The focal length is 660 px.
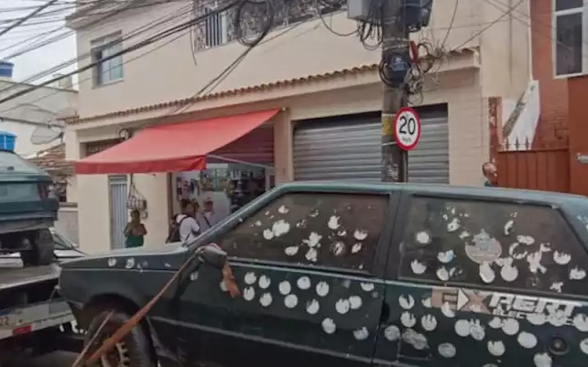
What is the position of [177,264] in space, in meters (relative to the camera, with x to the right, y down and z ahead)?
(-0.74, 0.51, 4.12)

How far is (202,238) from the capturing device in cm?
415

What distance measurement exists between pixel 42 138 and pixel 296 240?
24.8m

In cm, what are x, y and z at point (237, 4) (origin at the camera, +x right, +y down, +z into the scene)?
(-82, -255, 959)

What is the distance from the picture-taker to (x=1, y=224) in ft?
19.4

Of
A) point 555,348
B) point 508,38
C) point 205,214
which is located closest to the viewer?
point 555,348

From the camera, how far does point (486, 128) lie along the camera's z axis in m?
9.68

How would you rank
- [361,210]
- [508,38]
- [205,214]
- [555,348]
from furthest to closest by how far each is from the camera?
1. [205,214]
2. [508,38]
3. [361,210]
4. [555,348]

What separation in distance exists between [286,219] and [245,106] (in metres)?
8.87

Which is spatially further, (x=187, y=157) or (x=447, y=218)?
(x=187, y=157)

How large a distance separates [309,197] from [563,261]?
1442 millimetres

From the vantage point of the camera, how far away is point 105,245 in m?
16.3

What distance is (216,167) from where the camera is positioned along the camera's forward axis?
13660mm

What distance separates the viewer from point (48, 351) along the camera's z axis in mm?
5771

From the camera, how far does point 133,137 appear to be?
14.3 meters

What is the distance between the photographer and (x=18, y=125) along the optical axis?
30706 millimetres

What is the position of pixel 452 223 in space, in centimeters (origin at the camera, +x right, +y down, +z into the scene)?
(82, 21, 347)

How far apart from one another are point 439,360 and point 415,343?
0.14m

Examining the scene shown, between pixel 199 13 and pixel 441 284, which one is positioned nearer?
pixel 441 284

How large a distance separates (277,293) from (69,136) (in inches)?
591

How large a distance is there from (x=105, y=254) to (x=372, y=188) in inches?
77.8

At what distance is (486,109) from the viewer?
972cm
